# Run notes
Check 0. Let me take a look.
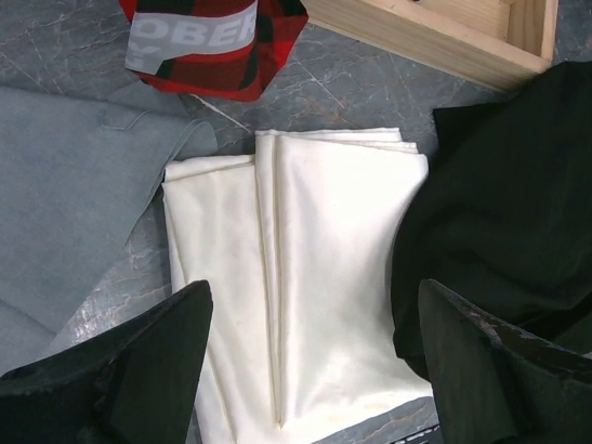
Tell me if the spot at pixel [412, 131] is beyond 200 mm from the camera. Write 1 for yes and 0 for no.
1
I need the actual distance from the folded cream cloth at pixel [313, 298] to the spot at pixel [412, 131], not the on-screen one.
187 mm.
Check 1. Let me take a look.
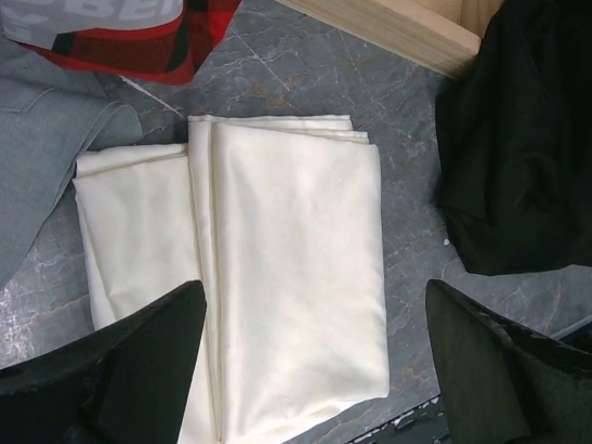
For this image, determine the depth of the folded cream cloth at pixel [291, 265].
322 mm.
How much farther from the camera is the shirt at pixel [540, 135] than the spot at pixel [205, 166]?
95 mm.
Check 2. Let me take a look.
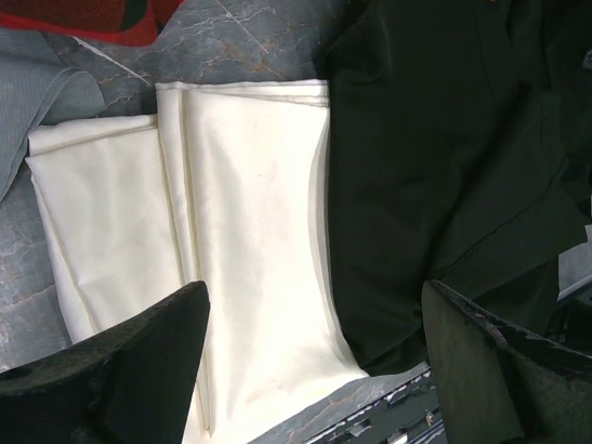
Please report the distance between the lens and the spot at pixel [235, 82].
302 mm.
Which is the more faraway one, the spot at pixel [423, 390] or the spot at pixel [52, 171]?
The spot at pixel [423, 390].
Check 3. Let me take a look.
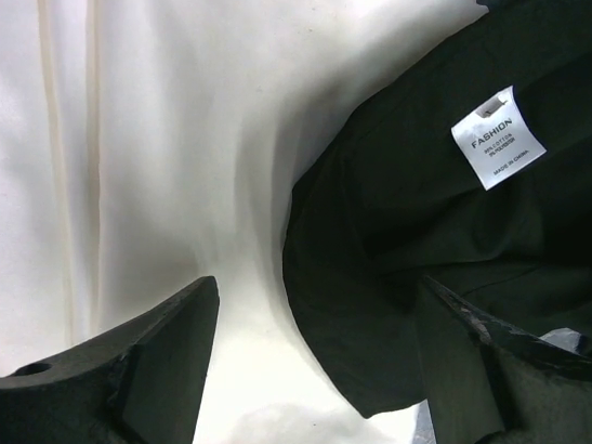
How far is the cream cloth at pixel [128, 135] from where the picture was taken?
132 mm.
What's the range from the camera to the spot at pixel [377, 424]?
207 mm.
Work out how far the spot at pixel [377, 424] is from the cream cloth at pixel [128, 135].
174 mm.
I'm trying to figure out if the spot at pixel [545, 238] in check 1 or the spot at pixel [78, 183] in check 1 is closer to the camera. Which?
The spot at pixel [78, 183] in check 1.
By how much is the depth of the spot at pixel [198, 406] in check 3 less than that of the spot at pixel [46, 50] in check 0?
183 mm.
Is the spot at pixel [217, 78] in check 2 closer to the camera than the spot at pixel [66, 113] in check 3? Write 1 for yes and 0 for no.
0
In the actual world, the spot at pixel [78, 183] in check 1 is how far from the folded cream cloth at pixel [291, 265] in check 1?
152 mm.
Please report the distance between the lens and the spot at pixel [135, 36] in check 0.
167 mm.
